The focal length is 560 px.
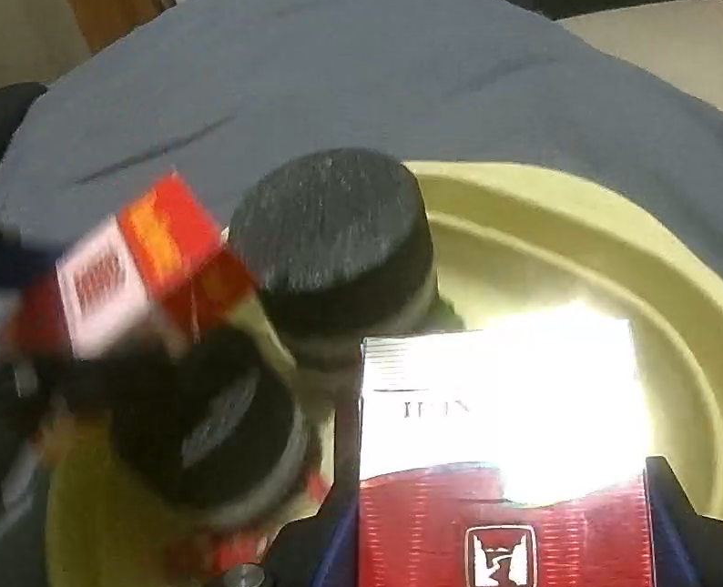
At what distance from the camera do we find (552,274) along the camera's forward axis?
21.2 centimetres

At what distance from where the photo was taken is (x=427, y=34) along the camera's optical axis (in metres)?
0.409

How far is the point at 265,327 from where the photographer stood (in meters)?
0.208

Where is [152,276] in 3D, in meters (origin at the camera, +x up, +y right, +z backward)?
(0.005, -0.055, -0.142)

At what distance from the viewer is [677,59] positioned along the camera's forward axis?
1.138m

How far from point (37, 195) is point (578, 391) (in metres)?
0.487

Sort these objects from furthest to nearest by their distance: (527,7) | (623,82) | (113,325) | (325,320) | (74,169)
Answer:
(527,7) > (74,169) > (623,82) > (325,320) > (113,325)

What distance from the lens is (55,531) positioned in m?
0.199

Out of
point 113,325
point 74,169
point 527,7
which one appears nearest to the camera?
point 113,325

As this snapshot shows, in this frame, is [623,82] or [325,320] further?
[623,82]

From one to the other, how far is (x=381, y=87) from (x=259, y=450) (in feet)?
0.902

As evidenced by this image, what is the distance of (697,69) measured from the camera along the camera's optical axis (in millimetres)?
1095

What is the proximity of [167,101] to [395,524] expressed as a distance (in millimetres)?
447

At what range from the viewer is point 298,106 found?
0.387 m

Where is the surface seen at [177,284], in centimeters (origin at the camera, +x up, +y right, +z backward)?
(0.3, -4.7, -14.0)

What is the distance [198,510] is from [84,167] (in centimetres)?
35.8

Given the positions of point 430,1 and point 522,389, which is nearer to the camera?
point 522,389

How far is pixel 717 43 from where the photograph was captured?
117.0 cm

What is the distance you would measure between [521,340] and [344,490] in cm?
4.7

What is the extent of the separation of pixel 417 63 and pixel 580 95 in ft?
0.403

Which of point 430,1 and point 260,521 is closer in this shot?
point 260,521

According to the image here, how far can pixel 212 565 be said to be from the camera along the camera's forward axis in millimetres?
191

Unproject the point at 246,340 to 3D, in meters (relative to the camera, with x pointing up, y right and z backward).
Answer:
(-0.016, -0.040, -0.194)
